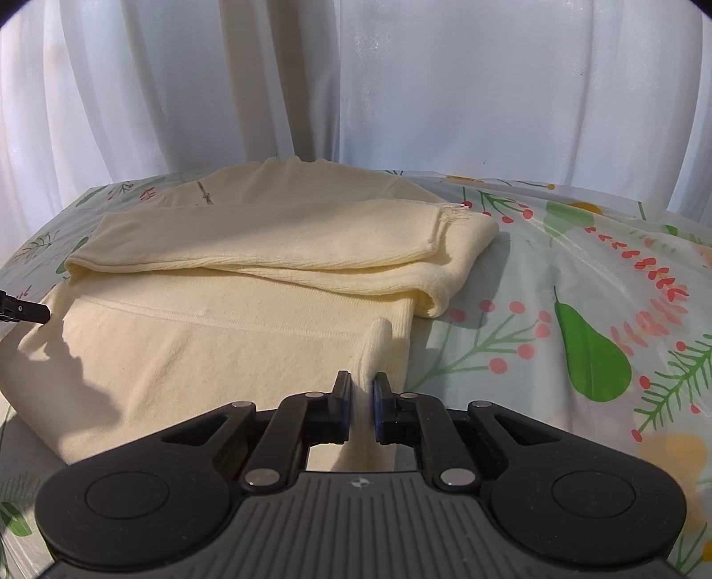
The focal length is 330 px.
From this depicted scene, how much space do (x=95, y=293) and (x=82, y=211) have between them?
35.6 centimetres

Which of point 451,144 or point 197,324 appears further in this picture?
point 451,144

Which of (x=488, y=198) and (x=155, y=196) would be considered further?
(x=155, y=196)

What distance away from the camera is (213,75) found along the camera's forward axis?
35.7cm

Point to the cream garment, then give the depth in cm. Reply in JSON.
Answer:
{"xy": [223, 339], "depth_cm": 20.7}

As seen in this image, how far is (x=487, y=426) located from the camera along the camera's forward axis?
74 mm

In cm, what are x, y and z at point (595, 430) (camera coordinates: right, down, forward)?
(13.2, 7.3, 14.2)

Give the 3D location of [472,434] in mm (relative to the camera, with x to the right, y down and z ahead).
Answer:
(30, 35, 80)

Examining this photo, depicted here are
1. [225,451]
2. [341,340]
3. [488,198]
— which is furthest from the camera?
[488,198]

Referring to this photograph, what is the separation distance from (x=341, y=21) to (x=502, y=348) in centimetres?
39.4

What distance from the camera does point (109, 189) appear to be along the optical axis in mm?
478

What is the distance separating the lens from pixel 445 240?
0.245 meters

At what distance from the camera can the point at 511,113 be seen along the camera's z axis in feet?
1.117

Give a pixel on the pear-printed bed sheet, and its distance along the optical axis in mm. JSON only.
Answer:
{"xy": [556, 267], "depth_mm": 239}

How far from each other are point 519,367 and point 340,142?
0.376m

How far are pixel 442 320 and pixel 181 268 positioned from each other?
0.224 m

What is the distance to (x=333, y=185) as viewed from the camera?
348mm

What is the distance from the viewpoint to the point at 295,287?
0.784ft

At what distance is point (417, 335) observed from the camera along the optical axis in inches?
8.05
